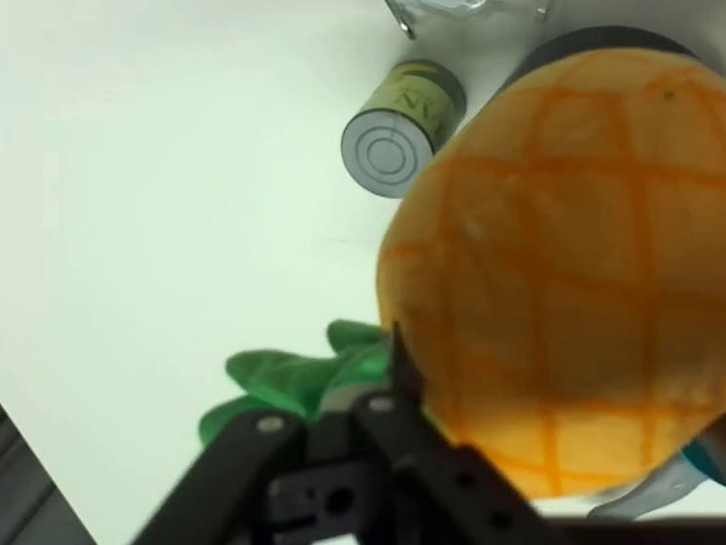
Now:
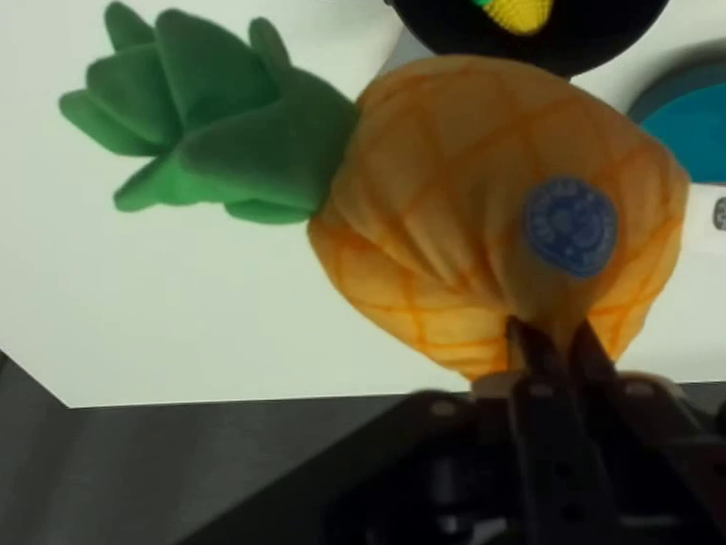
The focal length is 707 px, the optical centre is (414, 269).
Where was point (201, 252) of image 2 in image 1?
hidden
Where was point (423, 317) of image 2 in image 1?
moved
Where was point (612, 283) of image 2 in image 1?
moved
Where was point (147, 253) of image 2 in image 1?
[202, 415]
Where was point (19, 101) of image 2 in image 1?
[120, 265]
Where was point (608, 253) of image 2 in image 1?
moved
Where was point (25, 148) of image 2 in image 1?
[115, 304]
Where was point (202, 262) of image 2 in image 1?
hidden
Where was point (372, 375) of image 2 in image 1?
out of view
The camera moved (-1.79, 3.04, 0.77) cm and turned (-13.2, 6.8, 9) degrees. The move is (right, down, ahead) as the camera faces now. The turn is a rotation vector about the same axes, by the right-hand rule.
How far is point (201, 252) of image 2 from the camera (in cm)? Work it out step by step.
In image 1: hidden, so can't triangulate
Estimated depth ≈ 55.1 cm
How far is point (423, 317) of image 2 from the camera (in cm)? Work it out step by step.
In image 1: it moved, so can't triangulate
Estimated depth ≈ 15.5 cm
